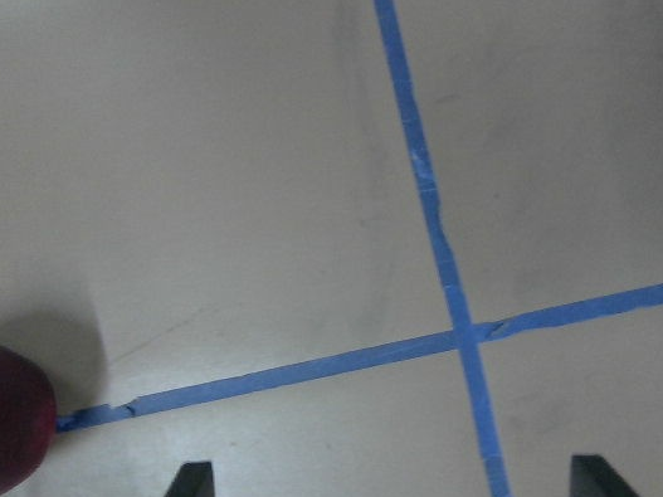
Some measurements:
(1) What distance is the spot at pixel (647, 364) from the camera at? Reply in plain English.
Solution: The camera is 29 centimetres from the spot at pixel (647, 364).
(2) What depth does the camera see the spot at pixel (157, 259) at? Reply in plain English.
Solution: Around 31 centimetres.
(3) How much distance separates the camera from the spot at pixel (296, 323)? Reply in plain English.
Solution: Its depth is about 30 centimetres.
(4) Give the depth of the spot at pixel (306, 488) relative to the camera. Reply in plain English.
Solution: Around 30 centimetres.
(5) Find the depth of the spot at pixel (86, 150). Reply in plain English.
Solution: It's 32 centimetres away.
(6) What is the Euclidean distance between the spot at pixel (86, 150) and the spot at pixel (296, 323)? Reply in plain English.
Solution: Roughly 15 centimetres in a straight line.
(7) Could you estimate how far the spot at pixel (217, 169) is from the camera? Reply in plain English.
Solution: Around 31 centimetres.
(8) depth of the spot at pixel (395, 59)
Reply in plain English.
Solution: Maybe 30 centimetres.
